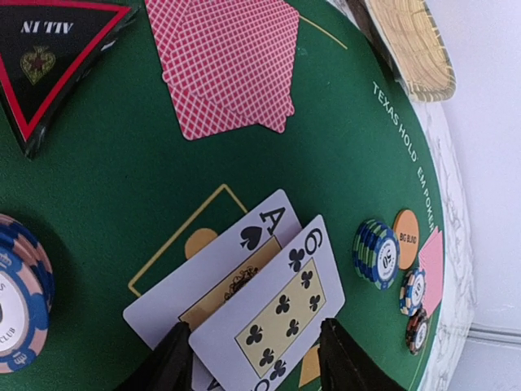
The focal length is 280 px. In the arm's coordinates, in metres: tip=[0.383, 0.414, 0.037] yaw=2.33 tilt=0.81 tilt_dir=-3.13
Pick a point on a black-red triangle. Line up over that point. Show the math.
Black-red triangle: at (53, 38)
Where the gripper would land: (240, 326)
Error right in the picture ≈ -0.075 m
Error up in the picture ≈ 0.101 m
Picture right, in the arm's axes = (cos(yaw), sin(yaw)) = (cos(2.33), sin(2.33)) = (-0.688, 0.725)
Picture up, in the arm's axes = (-sin(yaw), cos(yaw)) = (-0.725, -0.688)
Move = error right * picture right + error up * picture up = -0.075 * (-0.688, 0.725) + 0.101 * (-0.725, -0.688) = (-0.022, -0.124) m
New position = tip + move = (0.383, 0.414) + (-0.022, -0.124) = (0.361, 0.290) m
Length of the move = sqrt((-0.022)^2 + (-0.124)^2) = 0.126 m
Already lined up (within 0.02 m)? 0.126 >= 0.02, so no
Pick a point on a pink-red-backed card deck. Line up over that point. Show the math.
Pink-red-backed card deck: at (226, 52)
Where the gripper would land: (240, 326)
Error right in the picture ≈ -0.003 m
Error up in the picture ≈ 0.119 m
Picture right, in the arm's axes = (cos(yaw), sin(yaw)) = (cos(2.33), sin(2.33)) = (-0.688, 0.725)
Picture up, in the arm's axes = (-sin(yaw), cos(yaw)) = (-0.725, -0.688)
Move = error right * picture right + error up * picture up = -0.003 * (-0.688, 0.725) + 0.119 * (-0.725, -0.688) = (-0.084, -0.084) m
New position = tip + move = (0.383, 0.414) + (-0.084, -0.084) = (0.299, 0.330) m
Length of the move = sqrt((-0.084)^2 + (-0.084)^2) = 0.119 m
Already lined up (within 0.02 m)? 0.119 >= 0.02, so no
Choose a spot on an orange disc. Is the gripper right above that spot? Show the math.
Orange disc: at (405, 227)
Where the gripper would land: (240, 326)
Error right in the picture ≈ 0.160 m
Error up in the picture ≈ 0.035 m
Picture right, in the arm's axes = (cos(yaw), sin(yaw)) = (cos(2.33), sin(2.33)) = (-0.688, 0.725)
Picture up, in the arm's axes = (-sin(yaw), cos(yaw)) = (-0.725, -0.688)
Move = error right * picture right + error up * picture up = 0.160 * (-0.688, 0.725) + 0.035 * (-0.725, -0.688) = (-0.135, 0.092) m
New position = tip + move = (0.383, 0.414) + (-0.135, 0.092) = (0.248, 0.506) m
Length of the move = sqrt((-0.135)^2 + 0.092^2) = 0.163 m
Lined up (within 0.02 m)? 0.163 >= 0.02, so no
